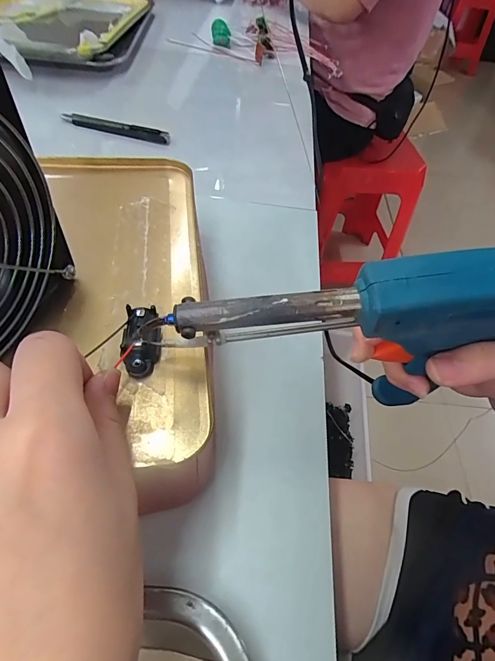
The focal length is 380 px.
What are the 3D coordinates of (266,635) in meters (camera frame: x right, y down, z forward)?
(0.009, 0.142, 0.176)

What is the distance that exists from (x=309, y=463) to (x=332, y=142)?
98.2cm

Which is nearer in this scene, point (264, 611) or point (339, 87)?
point (264, 611)

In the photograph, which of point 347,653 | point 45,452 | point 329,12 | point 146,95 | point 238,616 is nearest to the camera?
point 45,452

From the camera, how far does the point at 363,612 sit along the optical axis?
0.333 m

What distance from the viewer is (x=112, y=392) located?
0.506 feet

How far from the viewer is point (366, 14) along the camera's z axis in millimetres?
724

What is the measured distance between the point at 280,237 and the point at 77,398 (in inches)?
10.33

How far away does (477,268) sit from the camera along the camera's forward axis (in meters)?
0.154

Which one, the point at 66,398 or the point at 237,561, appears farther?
the point at 237,561

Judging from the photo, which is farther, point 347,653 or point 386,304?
point 347,653

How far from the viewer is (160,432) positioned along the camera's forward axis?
0.165 m

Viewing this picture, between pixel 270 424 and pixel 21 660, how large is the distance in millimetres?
167

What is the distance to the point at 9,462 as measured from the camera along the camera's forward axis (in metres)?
0.094

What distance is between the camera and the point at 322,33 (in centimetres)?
81.9

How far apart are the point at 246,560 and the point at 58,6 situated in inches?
33.95

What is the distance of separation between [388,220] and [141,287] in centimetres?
144.9

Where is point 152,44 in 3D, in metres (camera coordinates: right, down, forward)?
(-0.156, -0.468, 0.622)

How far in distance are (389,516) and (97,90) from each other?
2.087 feet

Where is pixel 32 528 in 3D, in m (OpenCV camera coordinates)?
(-0.053, 0.048, 0.093)

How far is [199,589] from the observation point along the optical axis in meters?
0.183

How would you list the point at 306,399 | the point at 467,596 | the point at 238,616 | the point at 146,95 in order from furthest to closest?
1. the point at 146,95
2. the point at 467,596
3. the point at 306,399
4. the point at 238,616

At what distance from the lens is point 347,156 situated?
1048mm
